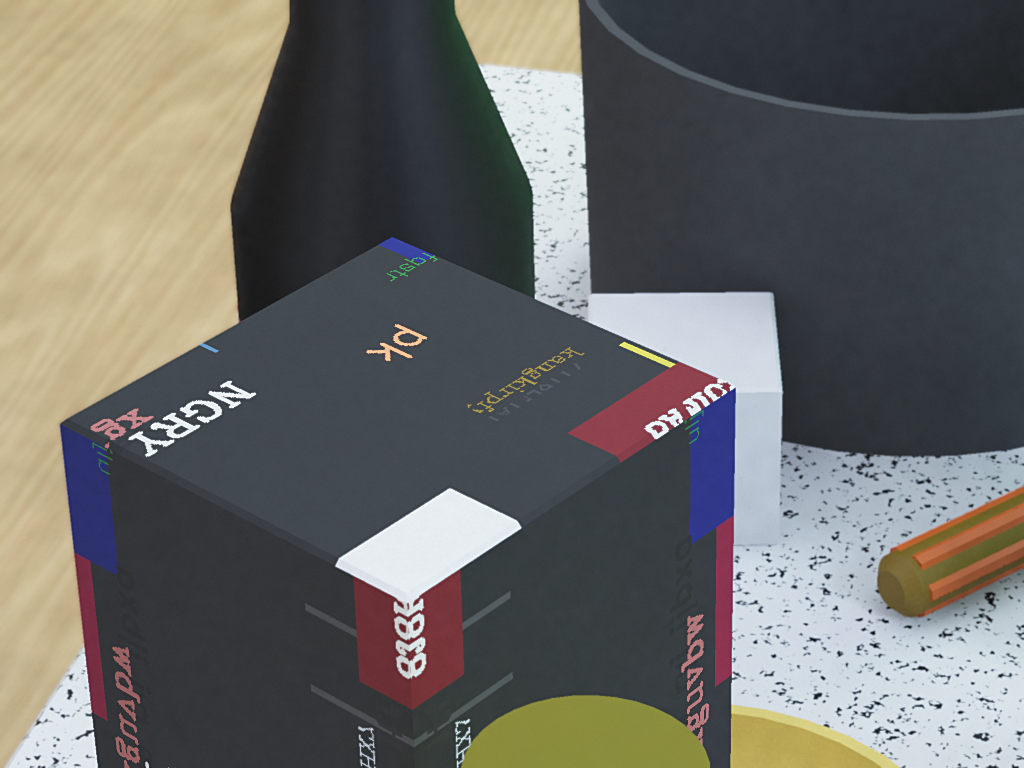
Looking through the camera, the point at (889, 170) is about 79 centimetres away.
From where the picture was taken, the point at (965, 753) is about 74 centimetres away.
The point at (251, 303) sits 67 centimetres from the camera.
